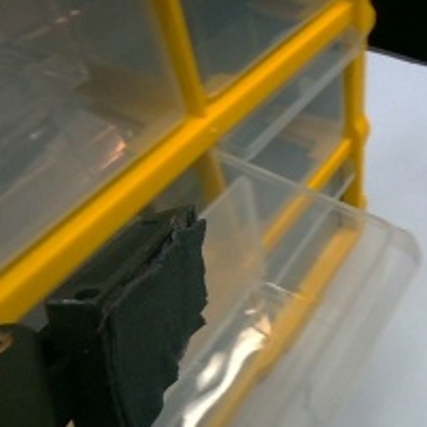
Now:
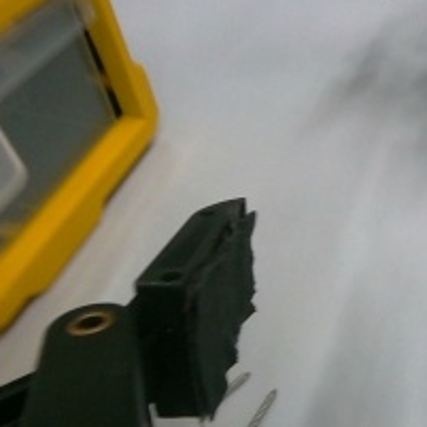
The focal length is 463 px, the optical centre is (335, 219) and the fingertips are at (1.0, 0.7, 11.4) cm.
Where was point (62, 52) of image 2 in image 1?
[321, 198]
